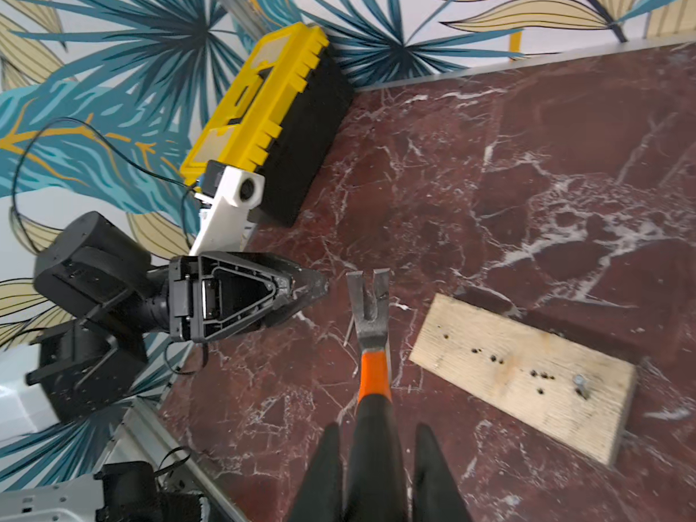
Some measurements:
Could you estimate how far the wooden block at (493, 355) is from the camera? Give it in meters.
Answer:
0.39
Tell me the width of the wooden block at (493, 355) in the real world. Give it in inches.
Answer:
3
